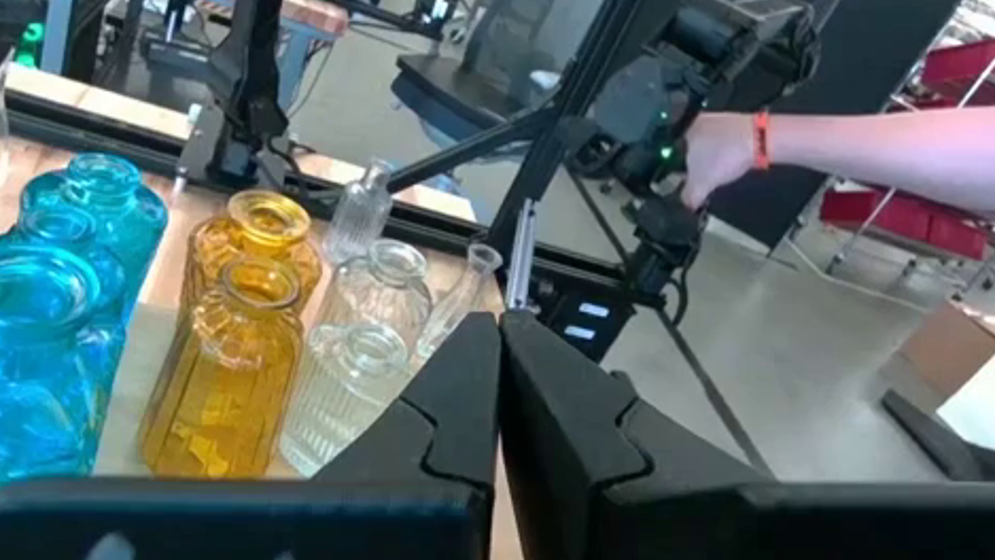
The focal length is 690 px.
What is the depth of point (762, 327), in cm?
327.3
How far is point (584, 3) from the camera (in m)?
2.725
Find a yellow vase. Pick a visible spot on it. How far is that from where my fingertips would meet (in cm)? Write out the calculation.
Where the fingertips would meet: pixel (503, 345), depth ≈ 11.0 cm
Yellow vase: pixel (219, 397), depth ≈ 30.4 cm
Ahead = object depth − fingertip depth = 30.4 − 11.0 = 19.4 cm
Right of the fingertips ≈ -10.7 cm
Down from the fingertips ≈ 5.7 cm
Straight-line distance = √(ahead² + right² + down²) = √(19.4² + (-10.7)² + 5.7²) = 22.9 cm
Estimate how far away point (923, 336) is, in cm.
352.2
